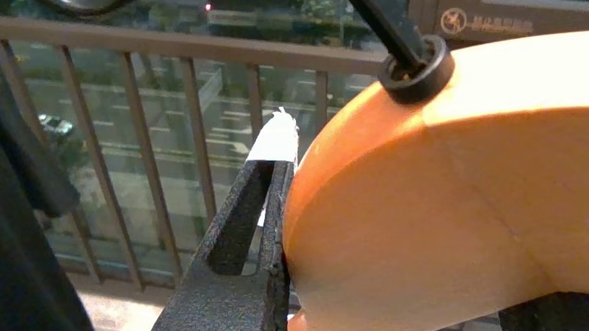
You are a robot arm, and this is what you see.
* **farther from viewpoint the point at 134,188 vs the point at 133,44:** The point at 134,188.
* **camera proximity the point at 540,13 vs the point at 330,41:** The point at 540,13.
* **distant one of the point at 134,222, the point at 170,149:** The point at 134,222.
* **point-to-point distance the point at 330,41–the point at 170,149:** 0.451 meters.
* **distance camera to the point at 341,52:** 0.781 meters.
